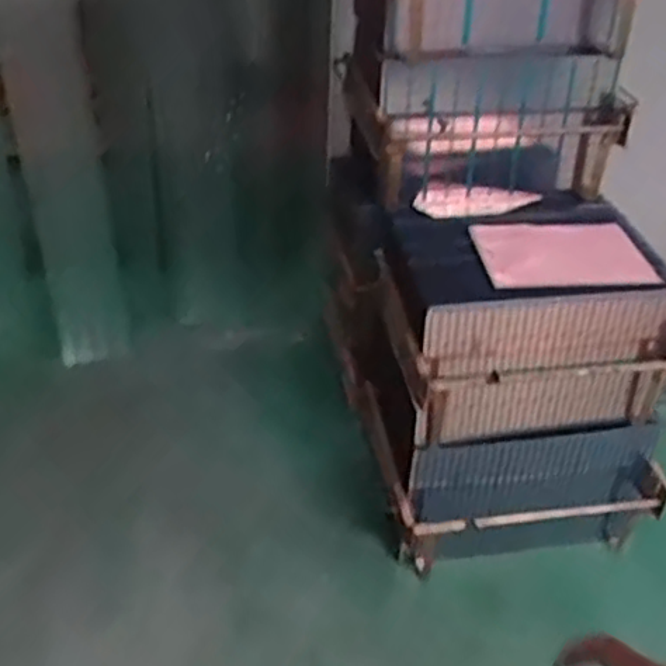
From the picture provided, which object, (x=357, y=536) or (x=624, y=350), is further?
(x=357, y=536)

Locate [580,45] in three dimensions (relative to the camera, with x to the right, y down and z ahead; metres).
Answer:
(0.569, -0.659, 1.851)

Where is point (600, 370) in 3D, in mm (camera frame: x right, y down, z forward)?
(492, 68, 1513)

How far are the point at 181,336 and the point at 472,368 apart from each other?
986 mm

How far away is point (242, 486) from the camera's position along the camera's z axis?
2.243 meters

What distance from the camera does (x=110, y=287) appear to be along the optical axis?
214.3cm

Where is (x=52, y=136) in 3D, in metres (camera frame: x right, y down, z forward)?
(-0.656, -0.459, 1.921)

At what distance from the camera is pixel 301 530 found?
6.923 ft

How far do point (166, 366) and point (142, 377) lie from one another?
75 mm

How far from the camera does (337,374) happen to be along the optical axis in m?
2.130

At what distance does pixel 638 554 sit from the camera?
1958mm

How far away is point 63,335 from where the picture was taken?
2.171 metres

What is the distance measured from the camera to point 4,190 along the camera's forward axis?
195.3 centimetres

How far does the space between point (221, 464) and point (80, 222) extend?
0.737 metres

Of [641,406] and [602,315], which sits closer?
[602,315]

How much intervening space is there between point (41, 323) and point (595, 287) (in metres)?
1.409

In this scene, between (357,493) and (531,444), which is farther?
(357,493)

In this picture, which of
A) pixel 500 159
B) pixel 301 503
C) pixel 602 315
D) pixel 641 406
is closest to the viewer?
pixel 602 315

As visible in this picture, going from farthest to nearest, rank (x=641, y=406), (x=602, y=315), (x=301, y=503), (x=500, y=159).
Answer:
(x=301, y=503)
(x=500, y=159)
(x=641, y=406)
(x=602, y=315)

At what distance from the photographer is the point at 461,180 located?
1817mm

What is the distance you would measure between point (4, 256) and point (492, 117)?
4.003 ft

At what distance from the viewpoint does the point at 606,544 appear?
6.370 feet

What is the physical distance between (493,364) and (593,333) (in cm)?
18.8
